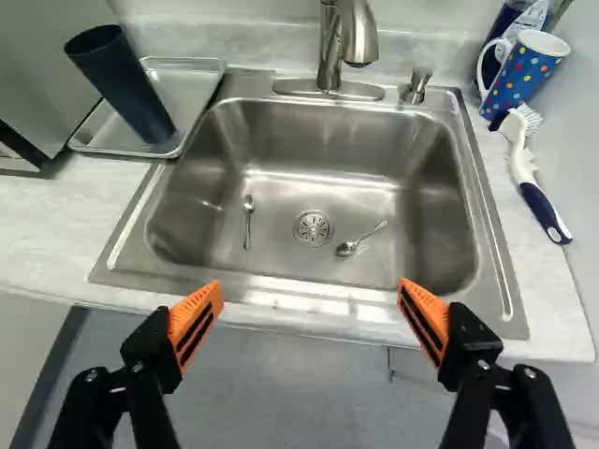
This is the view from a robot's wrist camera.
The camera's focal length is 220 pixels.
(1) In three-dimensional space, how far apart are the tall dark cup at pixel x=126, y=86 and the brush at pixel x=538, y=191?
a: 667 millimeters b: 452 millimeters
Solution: a: 667 millimeters
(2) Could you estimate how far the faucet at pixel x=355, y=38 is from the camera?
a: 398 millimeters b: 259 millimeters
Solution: b: 259 millimeters
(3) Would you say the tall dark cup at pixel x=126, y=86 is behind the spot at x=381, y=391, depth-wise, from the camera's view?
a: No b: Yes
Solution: a: No
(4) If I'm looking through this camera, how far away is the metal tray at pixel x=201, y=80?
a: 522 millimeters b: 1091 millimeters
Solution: a: 522 millimeters
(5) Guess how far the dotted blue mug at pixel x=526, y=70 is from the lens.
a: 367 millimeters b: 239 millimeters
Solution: a: 367 millimeters
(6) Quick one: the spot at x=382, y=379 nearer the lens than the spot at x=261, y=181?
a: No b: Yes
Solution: a: No
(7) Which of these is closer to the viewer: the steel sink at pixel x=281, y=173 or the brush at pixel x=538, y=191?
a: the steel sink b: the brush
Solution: b: the brush
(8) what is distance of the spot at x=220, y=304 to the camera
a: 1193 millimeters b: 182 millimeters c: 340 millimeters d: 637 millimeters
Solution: b: 182 millimeters
